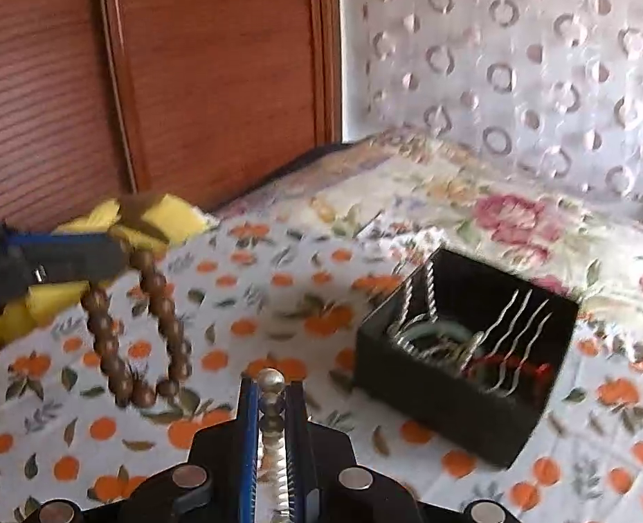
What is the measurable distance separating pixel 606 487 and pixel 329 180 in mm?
993

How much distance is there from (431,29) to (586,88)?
80.8 cm

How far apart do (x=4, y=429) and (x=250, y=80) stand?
1058mm

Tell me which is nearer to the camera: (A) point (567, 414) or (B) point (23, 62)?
(A) point (567, 414)

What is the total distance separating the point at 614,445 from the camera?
0.769ft

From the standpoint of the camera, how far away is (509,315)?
1.000 feet

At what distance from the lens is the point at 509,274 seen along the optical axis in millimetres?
311

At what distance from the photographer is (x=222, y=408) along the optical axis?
0.276 m

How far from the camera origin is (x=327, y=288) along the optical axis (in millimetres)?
392

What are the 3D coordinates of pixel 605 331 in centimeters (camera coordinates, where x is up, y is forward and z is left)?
(-12.6, 70.7, -57.5)

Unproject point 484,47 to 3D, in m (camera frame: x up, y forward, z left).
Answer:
(1.027, 1.763, -0.807)

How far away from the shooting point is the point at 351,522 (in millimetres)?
70

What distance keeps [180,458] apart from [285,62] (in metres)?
1.180

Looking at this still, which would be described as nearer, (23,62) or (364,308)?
(364,308)

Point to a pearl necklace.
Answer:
(273, 431)

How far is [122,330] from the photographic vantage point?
0.341 m

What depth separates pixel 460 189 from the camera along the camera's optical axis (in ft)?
4.002

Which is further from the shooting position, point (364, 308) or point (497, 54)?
point (497, 54)
